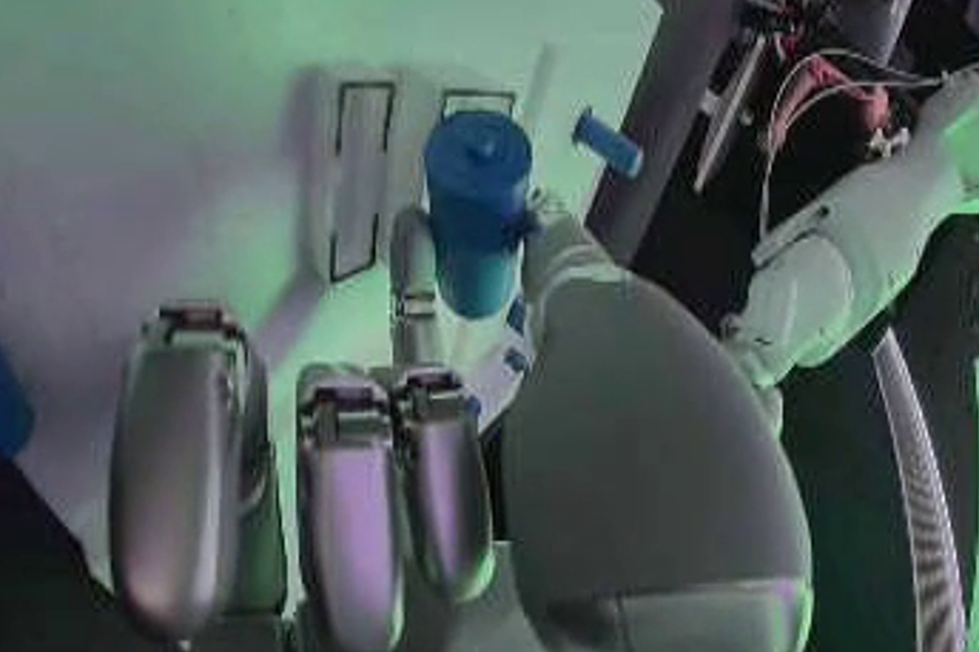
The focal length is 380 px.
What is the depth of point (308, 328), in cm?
13.8
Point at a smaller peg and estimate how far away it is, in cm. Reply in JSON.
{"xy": [607, 149], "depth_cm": 20.8}
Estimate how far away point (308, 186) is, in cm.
10.9
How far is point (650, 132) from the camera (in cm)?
38.8
